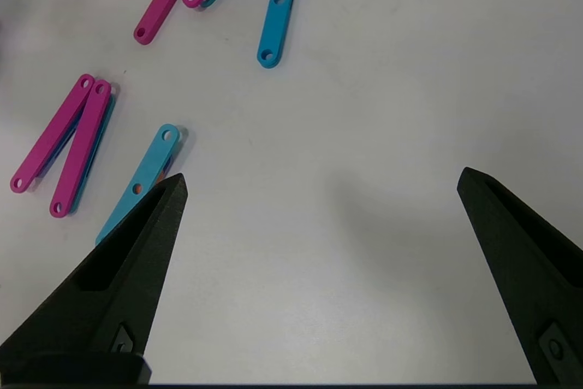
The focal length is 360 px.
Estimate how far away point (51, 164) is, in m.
0.335
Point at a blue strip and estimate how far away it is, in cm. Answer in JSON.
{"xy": [160, 153], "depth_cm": 28.8}
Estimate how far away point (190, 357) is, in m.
0.260
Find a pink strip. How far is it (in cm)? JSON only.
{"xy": [48, 141], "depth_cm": 32.5}
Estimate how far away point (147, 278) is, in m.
0.092
